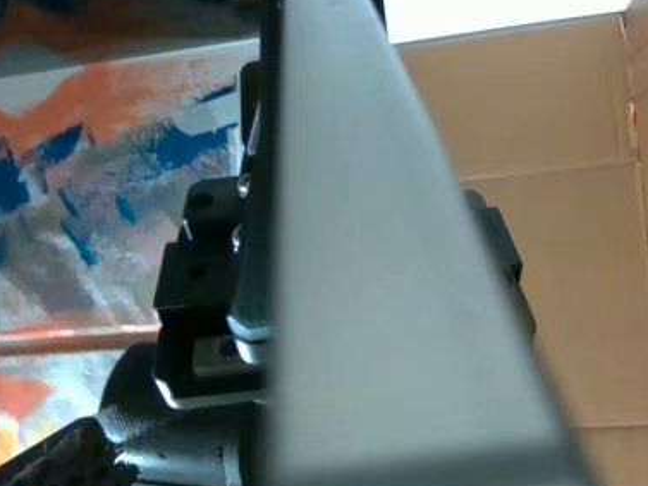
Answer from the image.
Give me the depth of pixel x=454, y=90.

83.6 cm

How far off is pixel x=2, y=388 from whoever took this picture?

100.2 cm

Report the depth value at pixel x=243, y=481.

21.1 cm

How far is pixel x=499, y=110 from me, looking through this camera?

81.6 cm

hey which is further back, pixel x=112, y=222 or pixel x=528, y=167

pixel x=112, y=222

